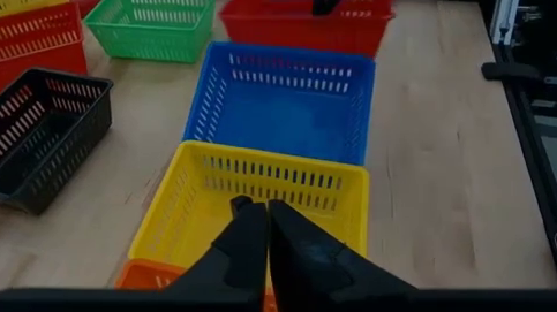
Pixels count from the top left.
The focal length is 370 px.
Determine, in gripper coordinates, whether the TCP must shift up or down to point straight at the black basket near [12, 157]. down
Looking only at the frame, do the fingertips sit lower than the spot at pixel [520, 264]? no
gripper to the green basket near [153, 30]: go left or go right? left
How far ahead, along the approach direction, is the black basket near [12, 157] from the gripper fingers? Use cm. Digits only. 27.8
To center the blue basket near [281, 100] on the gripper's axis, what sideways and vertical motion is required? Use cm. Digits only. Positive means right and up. [3.8, -2.7]
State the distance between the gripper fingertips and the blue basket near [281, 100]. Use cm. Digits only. 31.4
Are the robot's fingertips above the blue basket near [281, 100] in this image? no
